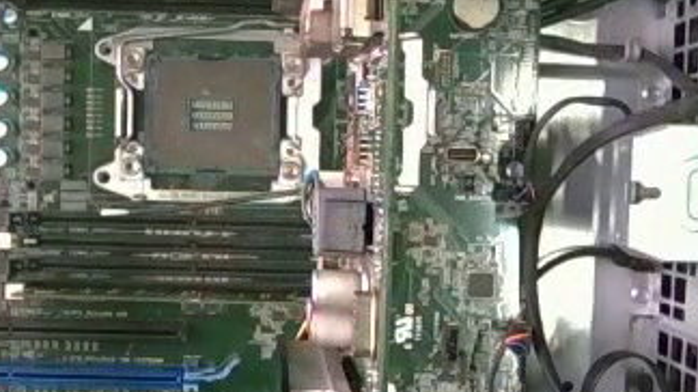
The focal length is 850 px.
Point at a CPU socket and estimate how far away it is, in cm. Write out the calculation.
Position in the image: (214, 104)
Edges: (118, 114), (312, 117)
Span in the image = sqrt((312 - 118)**2 + (117 - 114)**2) = 194 px
Physical span ~ 8.4 cm
Distance from the camera = focal length * physical span / span in the image = 850 * 8.4 / 194 = 36.8 cm
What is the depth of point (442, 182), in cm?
37.5
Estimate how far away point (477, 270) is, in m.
0.380
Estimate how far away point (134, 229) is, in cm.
37.4
